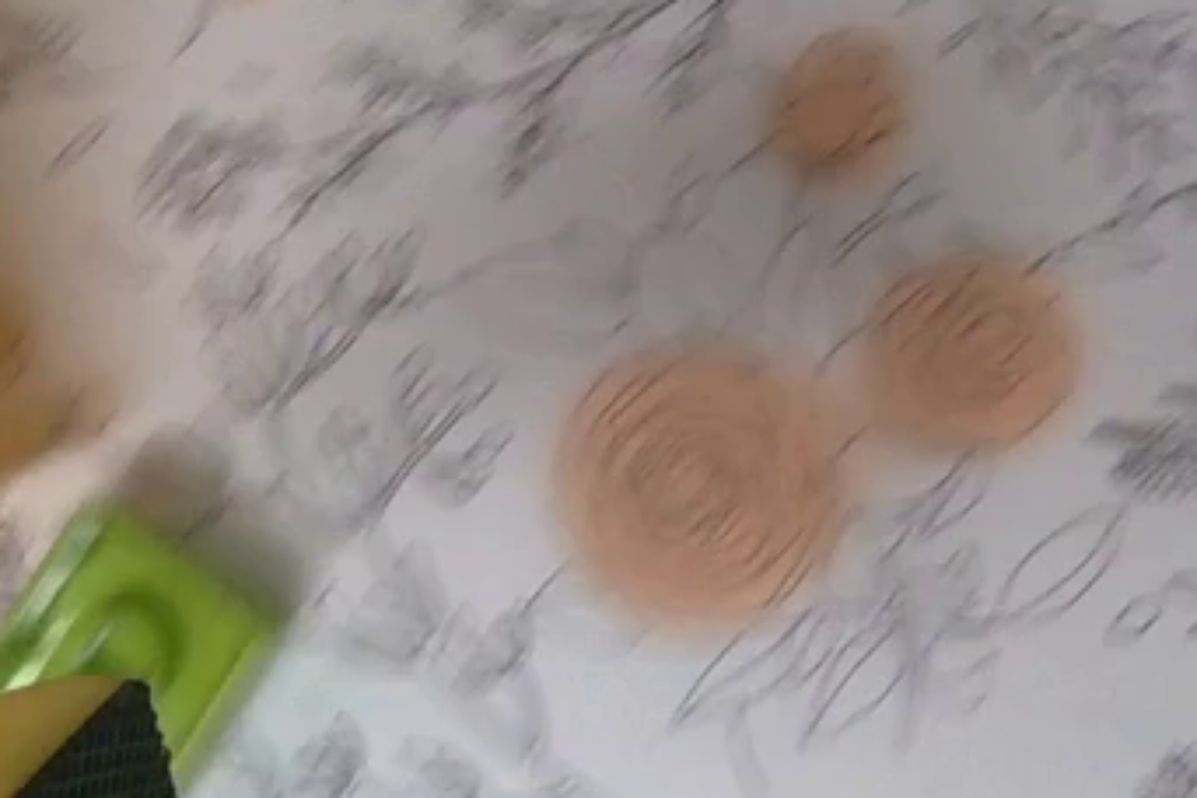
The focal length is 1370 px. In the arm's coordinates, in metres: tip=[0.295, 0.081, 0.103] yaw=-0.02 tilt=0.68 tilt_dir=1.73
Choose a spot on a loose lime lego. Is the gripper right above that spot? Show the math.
Loose lime lego: at (127, 617)
Spot straight below the gripper: (789, 632)
Offset right in the image ≈ -0.087 m
Offset up in the image ≈ 0.003 m
Image right, in the arm's axes = (cos(yaw), sin(yaw)) = (cos(-0.02), sin(-0.02)) = (1.000, -0.020)
Image up, in the arm's axes = (-sin(yaw), cos(yaw)) = (0.020, 1.000)
Move = offset right × image right + offset up × image up = -0.087 × (1.000, -0.020) + 0.003 × (0.020, 1.000) = (-0.087, 0.005) m
Goal = tip + move = (0.295, 0.081) + (-0.087, 0.005) = (0.208, 0.086) m
Distance to move = √((-0.087)² + 0.005²) = 0.087 m
Lined up (within 0.02 m)? 0.087 ≥ 0.02, so no
